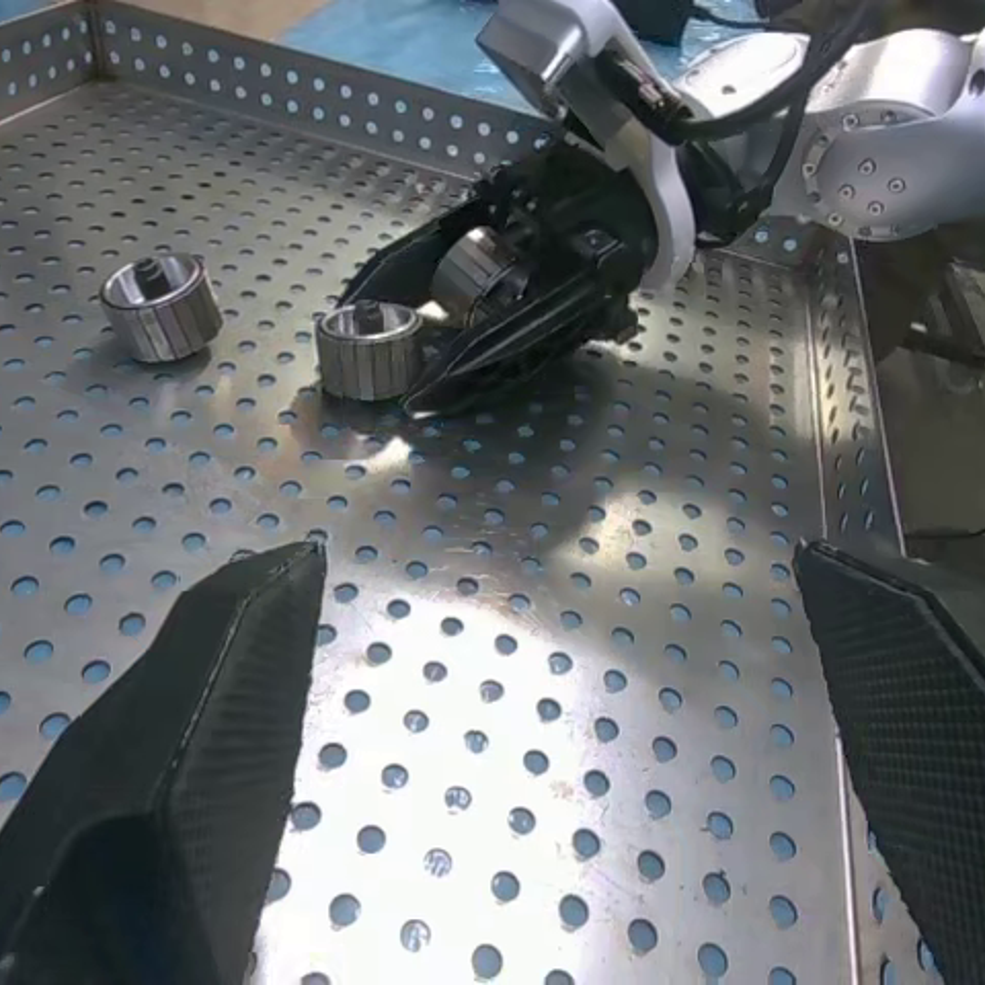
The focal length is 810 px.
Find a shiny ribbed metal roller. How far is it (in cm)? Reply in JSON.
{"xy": [372, 353], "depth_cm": 25.6}
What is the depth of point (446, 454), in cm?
25.6
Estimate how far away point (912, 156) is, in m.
0.274
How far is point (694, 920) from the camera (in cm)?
16.2
